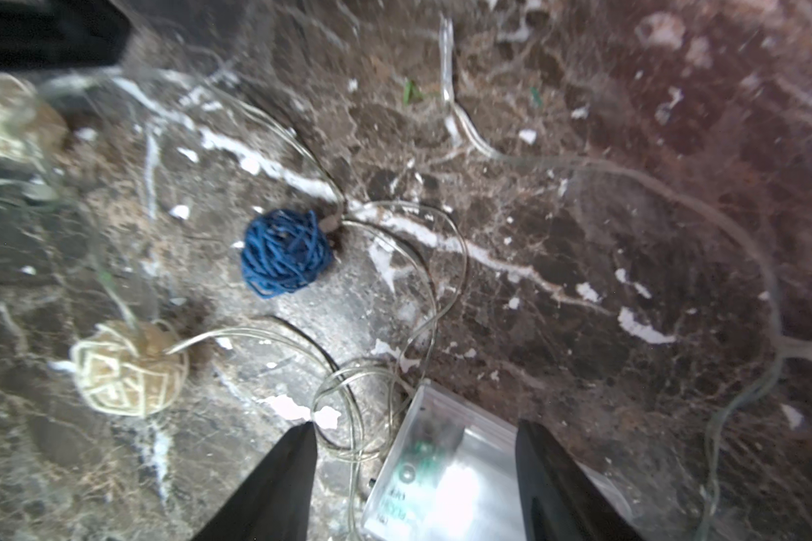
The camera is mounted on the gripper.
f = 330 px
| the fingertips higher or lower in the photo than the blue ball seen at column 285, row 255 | lower |
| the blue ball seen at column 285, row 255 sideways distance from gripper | 4.3 cm to the left |
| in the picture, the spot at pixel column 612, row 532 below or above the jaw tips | below |
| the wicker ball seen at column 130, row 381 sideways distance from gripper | 9.7 cm to the left |
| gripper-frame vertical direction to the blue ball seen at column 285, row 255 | up |
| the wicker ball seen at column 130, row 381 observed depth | 11.4 cm |
